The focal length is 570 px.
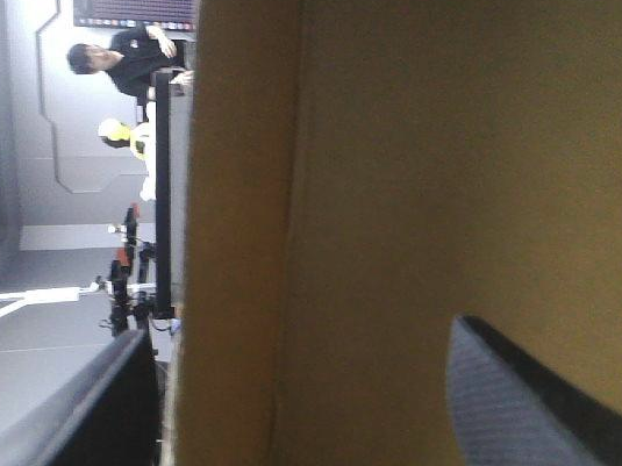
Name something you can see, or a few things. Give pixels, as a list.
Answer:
- board wall (241, 256)

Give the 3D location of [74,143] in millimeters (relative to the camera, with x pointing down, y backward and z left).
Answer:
(-692, -4378, 1818)

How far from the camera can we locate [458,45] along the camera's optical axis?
0.170m

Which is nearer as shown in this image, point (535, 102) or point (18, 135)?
point (535, 102)

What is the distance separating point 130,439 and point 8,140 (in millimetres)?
4798

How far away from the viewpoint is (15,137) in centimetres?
428.3

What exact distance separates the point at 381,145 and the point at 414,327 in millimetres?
57

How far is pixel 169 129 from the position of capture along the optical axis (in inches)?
66.79

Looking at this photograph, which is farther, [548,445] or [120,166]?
[120,166]

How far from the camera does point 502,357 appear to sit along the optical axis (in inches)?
3.87

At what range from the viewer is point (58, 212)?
4526 millimetres

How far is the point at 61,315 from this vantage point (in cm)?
385.8

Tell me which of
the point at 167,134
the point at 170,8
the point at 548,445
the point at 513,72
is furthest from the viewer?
the point at 170,8

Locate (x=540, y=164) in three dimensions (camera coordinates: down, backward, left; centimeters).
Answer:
(-2.1, -17.4, -6.8)

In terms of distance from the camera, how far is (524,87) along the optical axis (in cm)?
17.1

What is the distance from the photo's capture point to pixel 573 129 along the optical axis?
0.173 m

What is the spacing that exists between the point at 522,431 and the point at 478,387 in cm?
1.6
